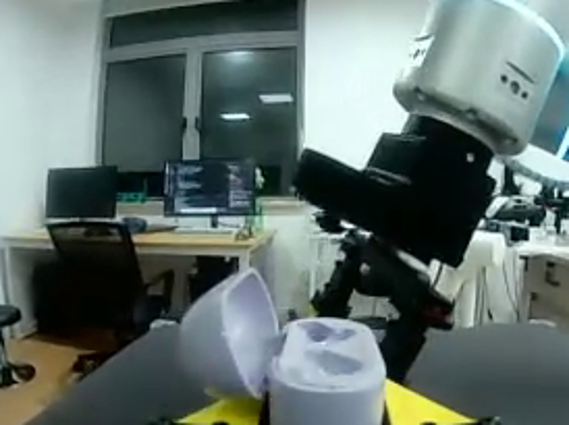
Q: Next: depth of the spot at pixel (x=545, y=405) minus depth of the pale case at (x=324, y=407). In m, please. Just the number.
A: 0.29
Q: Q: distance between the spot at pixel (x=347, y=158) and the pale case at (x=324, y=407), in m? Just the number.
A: 2.88
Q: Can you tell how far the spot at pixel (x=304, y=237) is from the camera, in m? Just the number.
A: 2.79
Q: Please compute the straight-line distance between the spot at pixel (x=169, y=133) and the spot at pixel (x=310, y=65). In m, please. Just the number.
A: 1.18
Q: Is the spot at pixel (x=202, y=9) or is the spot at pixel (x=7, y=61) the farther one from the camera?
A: spot at pixel (x=202, y=9)
